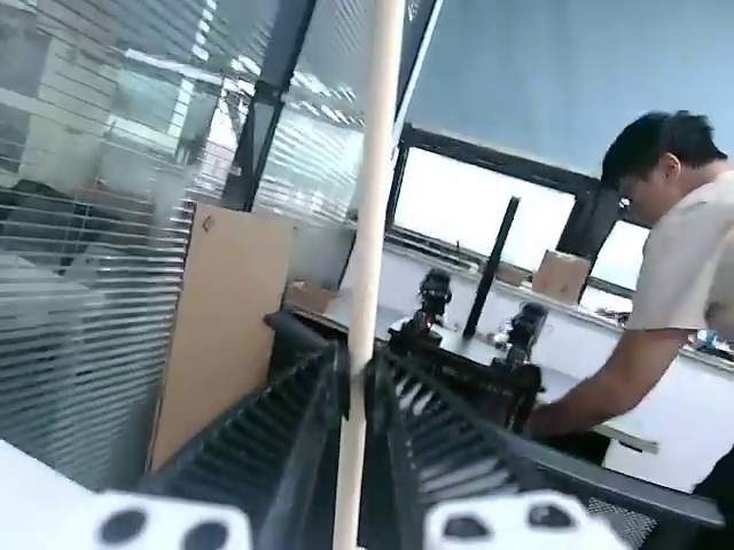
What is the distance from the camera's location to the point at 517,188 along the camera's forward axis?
2.41 m

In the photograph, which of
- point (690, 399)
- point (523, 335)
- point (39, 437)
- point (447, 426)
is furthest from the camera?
point (690, 399)

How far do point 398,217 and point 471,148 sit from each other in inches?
18.85

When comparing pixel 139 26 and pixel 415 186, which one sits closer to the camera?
pixel 139 26

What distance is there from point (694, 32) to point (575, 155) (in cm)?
71.5

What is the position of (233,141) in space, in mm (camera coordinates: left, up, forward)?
(361, 331, 1280)

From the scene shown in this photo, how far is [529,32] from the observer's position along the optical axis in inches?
96.47

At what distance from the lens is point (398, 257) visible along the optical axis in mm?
2472

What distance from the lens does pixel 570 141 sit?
95.06 inches

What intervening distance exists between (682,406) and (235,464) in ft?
8.18

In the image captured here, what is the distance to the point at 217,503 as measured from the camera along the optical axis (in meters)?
0.08

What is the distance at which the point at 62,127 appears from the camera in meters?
0.85

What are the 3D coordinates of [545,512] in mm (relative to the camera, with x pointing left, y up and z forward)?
(-25, -36, 78)

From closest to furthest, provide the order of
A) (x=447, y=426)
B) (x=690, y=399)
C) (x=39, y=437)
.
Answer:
(x=447, y=426) → (x=39, y=437) → (x=690, y=399)

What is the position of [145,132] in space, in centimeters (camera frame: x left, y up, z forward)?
(45.8, 28.0, 101.5)

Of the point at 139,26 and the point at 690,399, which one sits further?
the point at 690,399

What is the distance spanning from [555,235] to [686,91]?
84.1 cm

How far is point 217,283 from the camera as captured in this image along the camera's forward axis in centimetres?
125.6

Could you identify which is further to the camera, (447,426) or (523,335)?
(523,335)

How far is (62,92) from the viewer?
0.84m

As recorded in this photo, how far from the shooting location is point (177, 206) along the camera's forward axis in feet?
3.74

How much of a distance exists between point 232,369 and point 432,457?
139.8 cm

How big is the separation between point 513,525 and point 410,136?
2.57m
